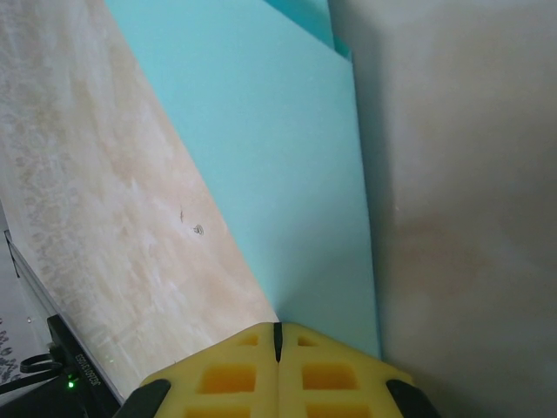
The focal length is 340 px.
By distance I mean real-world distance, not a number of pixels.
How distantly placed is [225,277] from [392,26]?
82 mm

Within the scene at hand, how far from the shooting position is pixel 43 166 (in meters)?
0.234

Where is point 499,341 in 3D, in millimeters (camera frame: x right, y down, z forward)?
(37, 21, 56)

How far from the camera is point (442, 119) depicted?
0.176ft

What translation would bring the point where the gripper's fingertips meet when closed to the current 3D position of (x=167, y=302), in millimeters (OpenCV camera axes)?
(-48, 3, 53)

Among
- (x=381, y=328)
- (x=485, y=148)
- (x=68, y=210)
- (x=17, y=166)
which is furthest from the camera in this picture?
(x=17, y=166)

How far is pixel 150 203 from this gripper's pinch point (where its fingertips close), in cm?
7.5

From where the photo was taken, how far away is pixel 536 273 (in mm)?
50

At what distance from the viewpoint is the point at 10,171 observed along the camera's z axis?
1.071 ft

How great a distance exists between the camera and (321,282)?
75 millimetres

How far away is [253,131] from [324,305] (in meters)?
0.041

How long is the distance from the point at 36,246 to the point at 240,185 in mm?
349

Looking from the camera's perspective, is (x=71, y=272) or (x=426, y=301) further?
(x=71, y=272)

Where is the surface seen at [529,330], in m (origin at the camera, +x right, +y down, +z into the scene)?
(0.039, 0.018, 0.053)

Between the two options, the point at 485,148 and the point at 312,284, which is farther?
the point at 312,284

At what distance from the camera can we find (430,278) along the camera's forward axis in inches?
2.44

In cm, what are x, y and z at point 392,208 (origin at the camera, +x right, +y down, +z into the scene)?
(2.1, -0.1, 6.4)

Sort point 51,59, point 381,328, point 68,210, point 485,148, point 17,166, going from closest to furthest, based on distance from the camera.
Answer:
point 485,148
point 381,328
point 51,59
point 68,210
point 17,166

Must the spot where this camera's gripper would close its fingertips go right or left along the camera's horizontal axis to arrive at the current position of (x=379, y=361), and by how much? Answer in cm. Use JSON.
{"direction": "right", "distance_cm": 2.0}

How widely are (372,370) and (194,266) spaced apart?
0.244ft

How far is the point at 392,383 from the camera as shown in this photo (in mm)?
61

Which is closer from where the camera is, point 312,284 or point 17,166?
point 312,284

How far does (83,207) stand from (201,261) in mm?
116

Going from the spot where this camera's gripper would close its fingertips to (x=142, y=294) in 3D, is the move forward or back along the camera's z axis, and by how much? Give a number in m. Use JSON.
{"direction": "forward", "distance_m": 0.072}

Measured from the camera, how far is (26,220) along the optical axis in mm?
338

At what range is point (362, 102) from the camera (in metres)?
0.062
